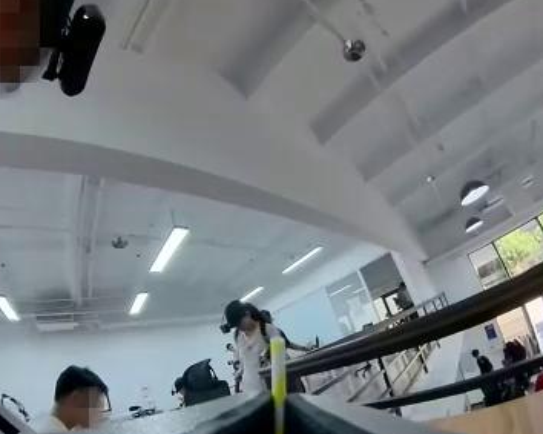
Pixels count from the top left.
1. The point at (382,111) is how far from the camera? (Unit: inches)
The point at (382,111) sits about 144.3 in away.
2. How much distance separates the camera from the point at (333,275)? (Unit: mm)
It's 5869 mm away.
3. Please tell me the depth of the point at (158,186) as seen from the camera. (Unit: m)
1.445 m.
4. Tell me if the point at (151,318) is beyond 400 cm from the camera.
Yes.
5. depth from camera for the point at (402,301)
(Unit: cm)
Its depth is about 533.0 cm.
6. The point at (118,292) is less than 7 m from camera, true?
Yes.
